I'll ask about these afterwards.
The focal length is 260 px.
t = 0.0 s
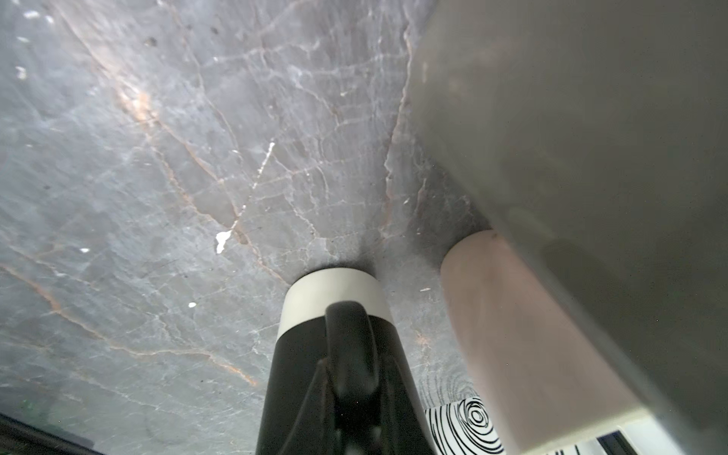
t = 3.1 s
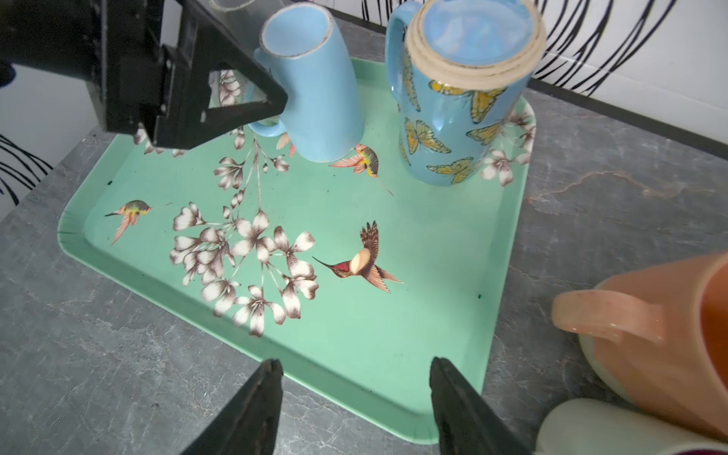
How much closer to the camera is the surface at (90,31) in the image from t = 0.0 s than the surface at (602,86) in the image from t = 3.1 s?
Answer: 0.199 m.
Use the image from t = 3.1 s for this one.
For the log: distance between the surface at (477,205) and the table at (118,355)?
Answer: Roughly 0.367 m.
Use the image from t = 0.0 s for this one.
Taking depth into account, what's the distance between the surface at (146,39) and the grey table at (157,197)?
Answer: Roughly 0.058 m.
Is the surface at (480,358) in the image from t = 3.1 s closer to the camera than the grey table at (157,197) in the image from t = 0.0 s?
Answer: No.
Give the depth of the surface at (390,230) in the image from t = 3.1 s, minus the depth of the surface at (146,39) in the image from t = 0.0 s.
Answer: 0.161 m.
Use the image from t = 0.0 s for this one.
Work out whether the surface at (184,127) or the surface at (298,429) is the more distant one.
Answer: The surface at (184,127).
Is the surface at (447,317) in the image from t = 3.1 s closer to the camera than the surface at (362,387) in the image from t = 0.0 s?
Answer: No.
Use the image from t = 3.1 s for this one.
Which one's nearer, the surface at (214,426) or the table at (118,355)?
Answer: The surface at (214,426).
